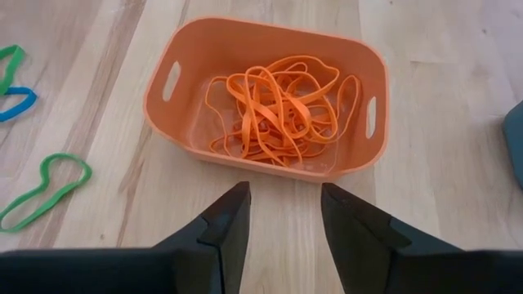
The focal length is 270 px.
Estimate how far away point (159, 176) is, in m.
0.209
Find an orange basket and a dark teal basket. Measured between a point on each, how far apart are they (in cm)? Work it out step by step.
Orange basket: pixel (216, 46), depth ≈ 21.5 cm
Dark teal basket: pixel (511, 134), depth ≈ 21.7 cm
Offset across the image ≈ 25.2 cm
Depth offset = 21.7 - 21.5 = 0.2 cm
Straight-line distance = √(offset across the image² + depth offset²) = √(25.2² + 0.2²) = 25.2 cm
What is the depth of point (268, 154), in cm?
19.3
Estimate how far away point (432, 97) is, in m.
0.245
